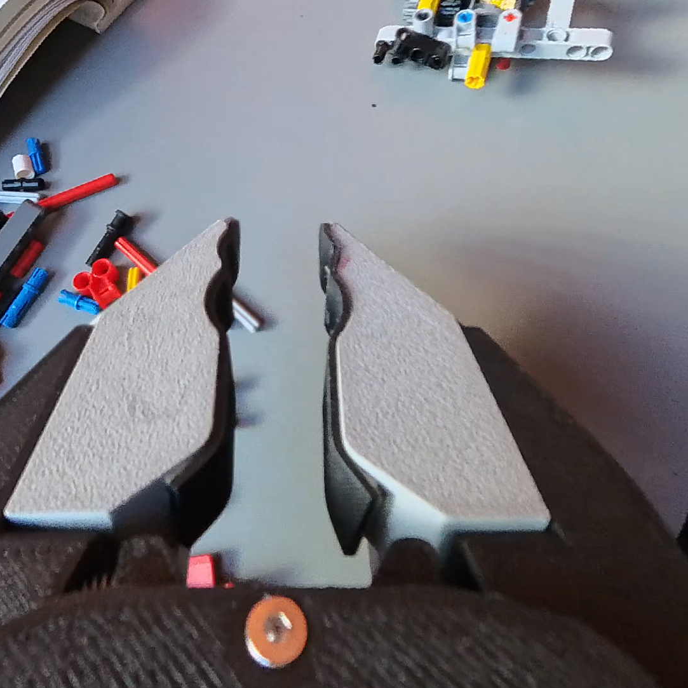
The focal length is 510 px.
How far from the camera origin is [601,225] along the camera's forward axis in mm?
193

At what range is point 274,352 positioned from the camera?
0.178 m

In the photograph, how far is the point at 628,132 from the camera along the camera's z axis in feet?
0.664

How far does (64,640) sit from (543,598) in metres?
0.050

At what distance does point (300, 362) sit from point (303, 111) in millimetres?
106

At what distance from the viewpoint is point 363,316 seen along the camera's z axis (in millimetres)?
98

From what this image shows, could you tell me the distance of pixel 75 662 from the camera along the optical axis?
4.9cm

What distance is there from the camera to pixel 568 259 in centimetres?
18.9

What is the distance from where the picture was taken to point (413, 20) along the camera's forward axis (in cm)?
18.9

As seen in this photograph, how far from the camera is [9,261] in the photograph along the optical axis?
6.79 inches

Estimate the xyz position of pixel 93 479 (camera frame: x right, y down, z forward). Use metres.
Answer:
(-0.034, 0.017, 0.067)

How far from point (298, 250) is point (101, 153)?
95 mm

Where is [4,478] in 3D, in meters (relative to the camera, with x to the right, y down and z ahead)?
(-0.046, 0.017, 0.066)

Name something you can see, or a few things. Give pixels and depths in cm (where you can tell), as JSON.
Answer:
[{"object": "gear", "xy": [497, 7], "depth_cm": 19.6}, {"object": "short grey axle", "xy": [245, 314]}, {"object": "grey table", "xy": [332, 140], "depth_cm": 19.8}]
